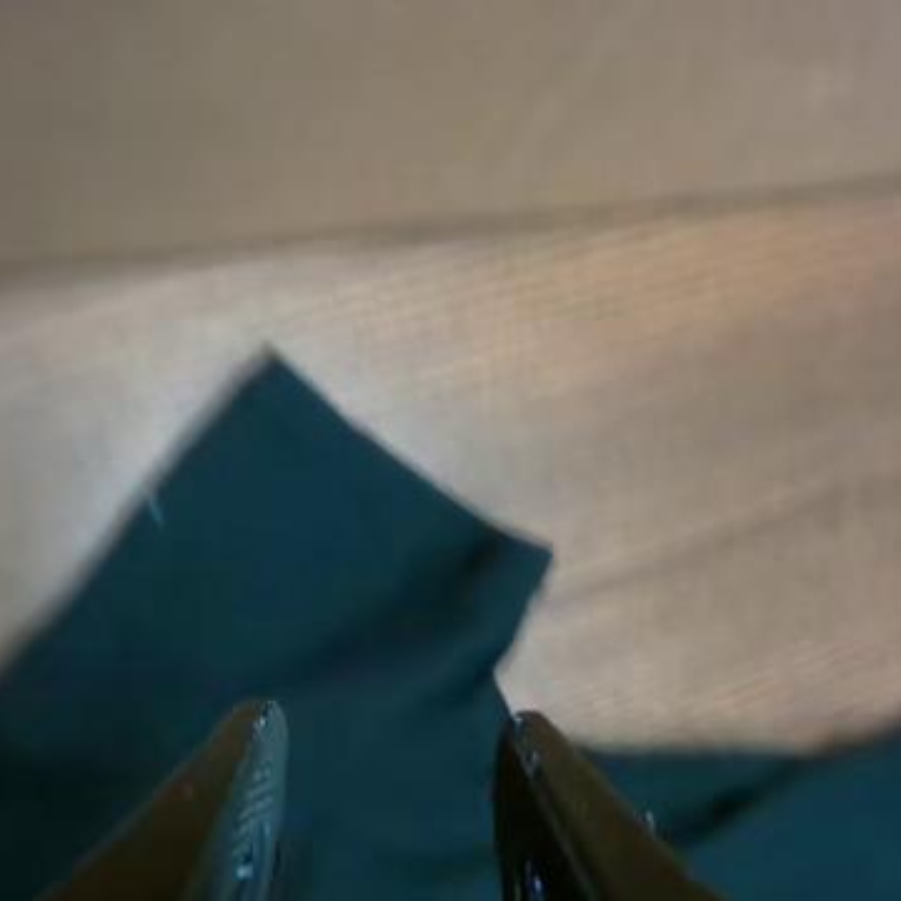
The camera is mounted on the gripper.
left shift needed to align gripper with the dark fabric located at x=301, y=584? yes
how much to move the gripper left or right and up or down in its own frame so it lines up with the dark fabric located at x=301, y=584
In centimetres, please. left by 3.4 cm / down by 10.5 cm
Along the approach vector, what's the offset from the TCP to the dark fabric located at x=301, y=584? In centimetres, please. 17.9 cm
